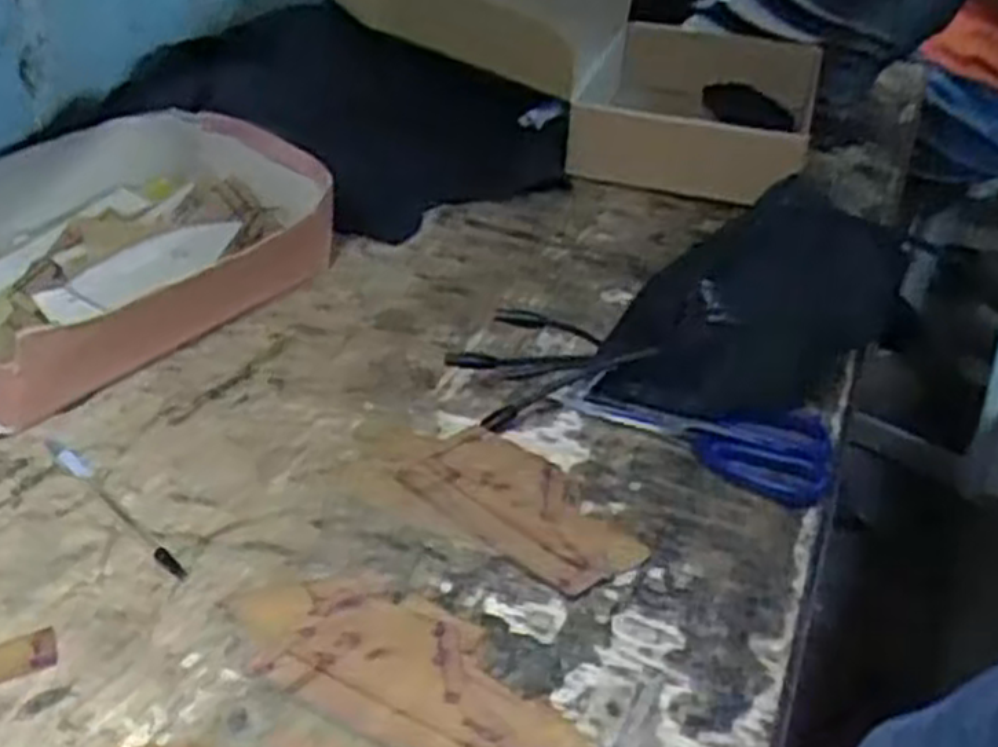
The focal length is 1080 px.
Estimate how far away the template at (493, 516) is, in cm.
63.0
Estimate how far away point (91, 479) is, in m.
0.601
